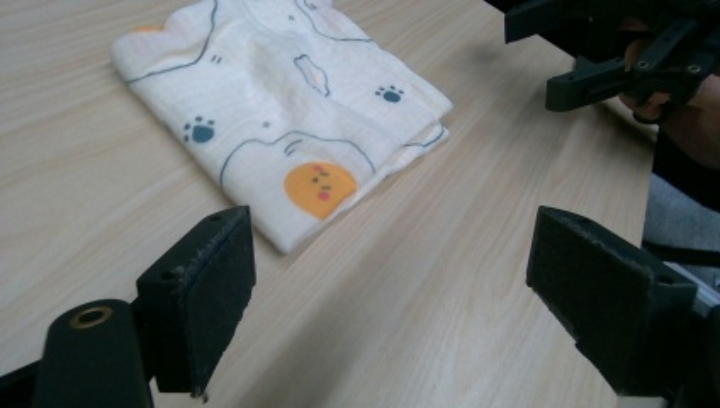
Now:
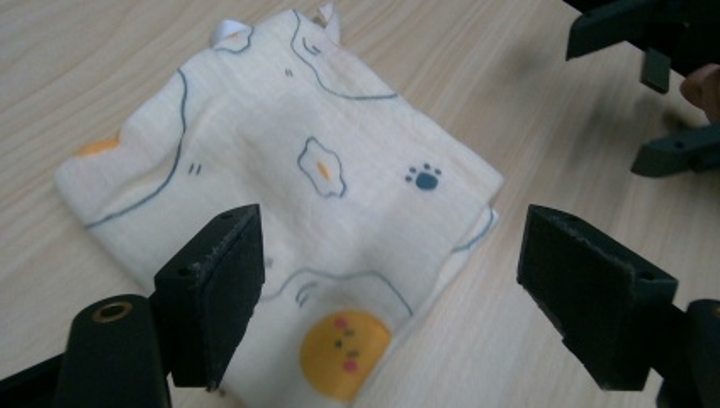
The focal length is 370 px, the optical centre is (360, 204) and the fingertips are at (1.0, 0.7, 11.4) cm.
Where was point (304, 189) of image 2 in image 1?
[298, 77]
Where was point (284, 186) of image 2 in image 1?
[283, 75]
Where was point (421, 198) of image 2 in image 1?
[387, 106]
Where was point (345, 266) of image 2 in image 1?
[325, 133]
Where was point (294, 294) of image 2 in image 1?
[283, 148]
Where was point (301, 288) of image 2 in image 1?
[289, 144]
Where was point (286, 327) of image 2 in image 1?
[275, 165]
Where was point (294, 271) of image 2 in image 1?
[285, 133]
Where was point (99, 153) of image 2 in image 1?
[149, 32]
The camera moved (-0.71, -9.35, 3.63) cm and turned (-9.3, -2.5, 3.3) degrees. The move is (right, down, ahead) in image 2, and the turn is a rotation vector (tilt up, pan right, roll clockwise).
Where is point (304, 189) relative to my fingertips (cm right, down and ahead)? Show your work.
In image 1: (298, 77)
Lens distortion: small
Corrected for the turn = (298, 77) rotated by (9.3, 2.5, -3.3) degrees = (301, 10)
Parallax in y = 10 - 189 = -179 px
Pixels from centre = 10 - 204 = -194 px
Depth = (focal length * move down - pixels from centre * move ahead) / parallax = (370 * (-9.35) - (-194) * 3.63) / (-179) = (-3459.5 - (-704.22)) / (-179) = -2755.28 / (-179) = 15.4 cm
Right of the camera = (x - centre x) * depth / focal length = (304 - 360) * 15.4 / 370 = -2.3 cm
Down from the camera = (y - centre y) * depth / focal length = (189 - 204) * 15.4 / 370 = -0.6 cm
From the fingertips = (right, down, depth) - fingertips = (-2.3, -0.6, 15.4) - (1.0, 0.7, 11.4) = (-3.3, -1.3, 4.0) cm
Between the fingers? no
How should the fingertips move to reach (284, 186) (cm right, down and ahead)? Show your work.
In image 1: (283, 75)
Lens distortion: small
Corrected for the turn = (283, 75) rotated by (9.3, 2.5, -3.3) degrees = (285, 9)
Parallax in y = 9 - 186 = -177 px
Pixels from centre = 9 - 204 = -195 px
Depth = (focal length * move down - pixels from centre * move ahead) / parallax = (370 * (-9.35) - (-195) * 3.63) / (-177) = (-3459.5 - (-707.85)) / (-177) = -2751.65 / (-177) = 15.5 cm
Right of the camera = (x - centre x) * depth / focal length = (284 - 360) * 15.5 / 370 = -3.2 cm
Down from the camera = (y - centre y) * depth / focal length = (186 - 204) * 15.5 / 370 = -0.8 cm
From the fingertips = (right, down, depth) - fingertips = (-3.2, -0.8, 15.5) - (1.0, 0.7, 11.4) = (-4.2, -1.5, 4.1) cm
Between the fingers? no
